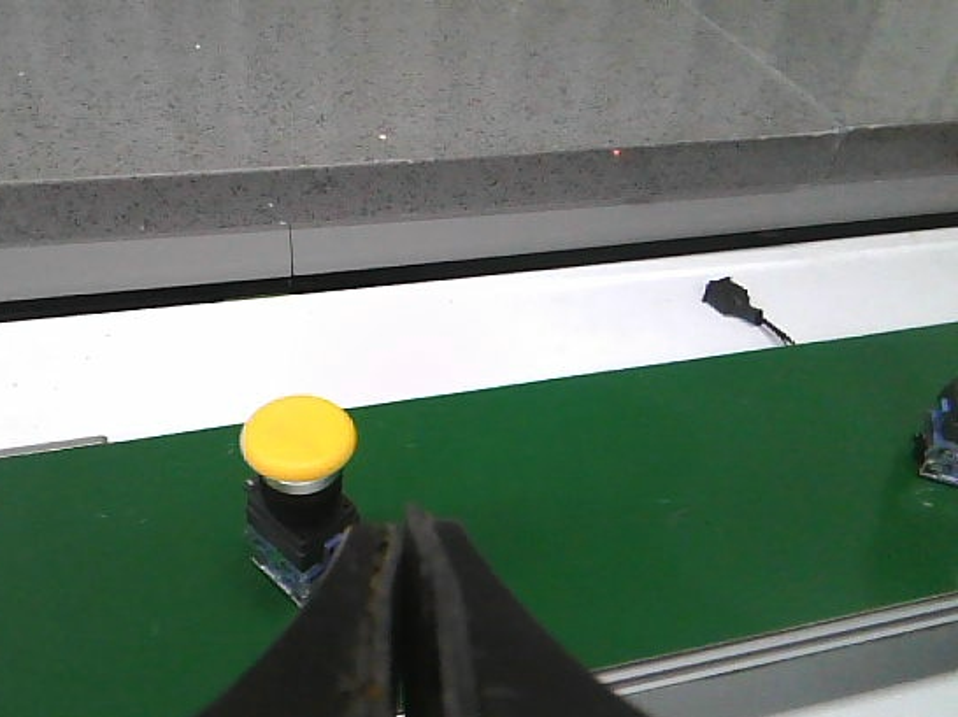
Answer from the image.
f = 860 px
Query: Does the yellow button @ 300,439 fit in 20 millimetres of space side to side? (Y/N)
Result: N
Query: Estimate the distance between the camera and the yellow button @ 300,439. I need it in millimeters. A rough figure will do. Write numbers in words.
Result: two hundred seventy-six millimetres
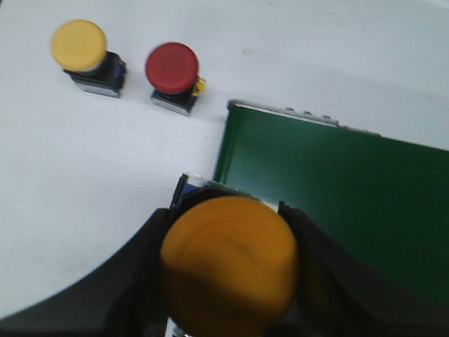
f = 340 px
Query: Does the yellow-capped button @ 78,42 fit in 20 millimetres of space side to side? (Y/N)
Result: N
Query: Estimate the distance between the camera and the yellow-capped button @ 78,42. I need it in millimeters. A rough figure will do. Write numbers in words.
Result: two hundred forty-two millimetres
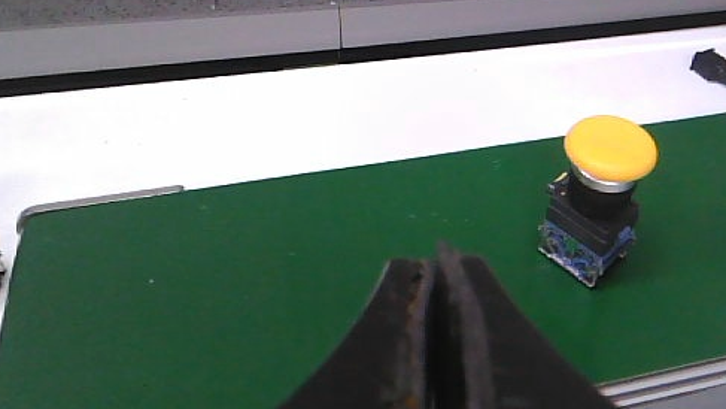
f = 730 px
Query: Estimate the distance between the camera and the yellow button @ 610,148. I need it in millimeters. A rough figure will do. Write numbers in words.
Result: three hundred five millimetres
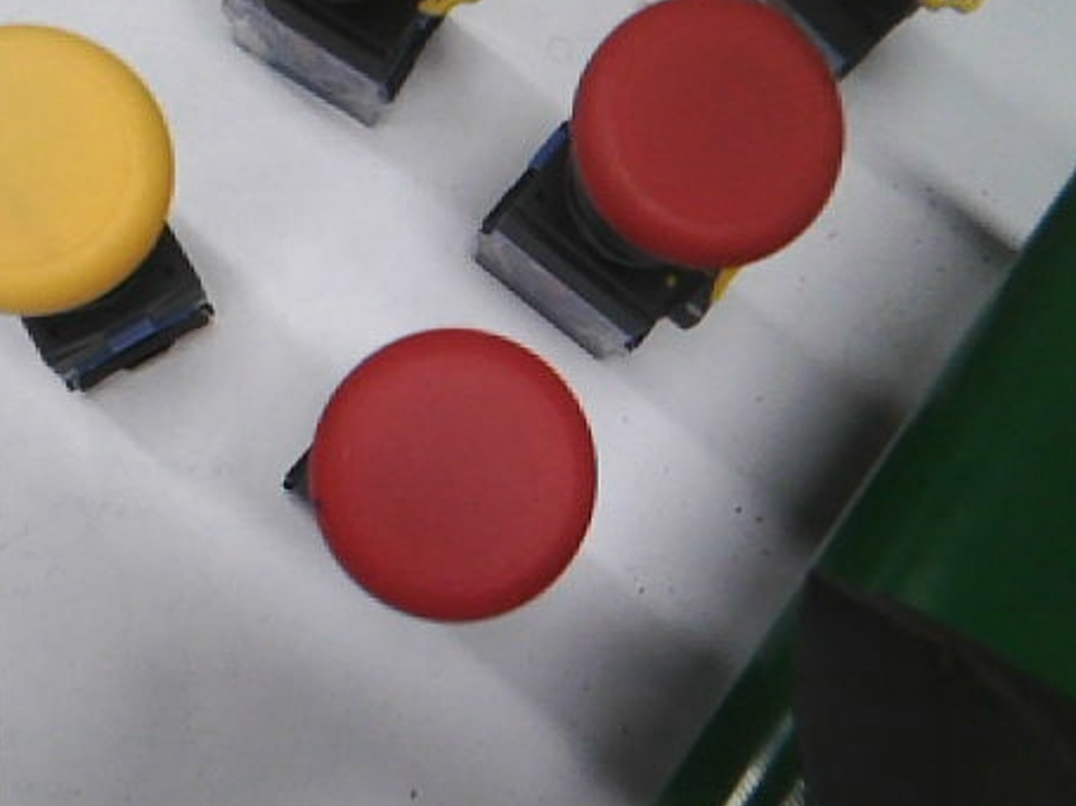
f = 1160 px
Query: Estimate the distance between the camera and the yellow button @ 22,164. I need it in millimeters. A rough figure will do. Write numbers in words.
Result: one hundred fifty-one millimetres
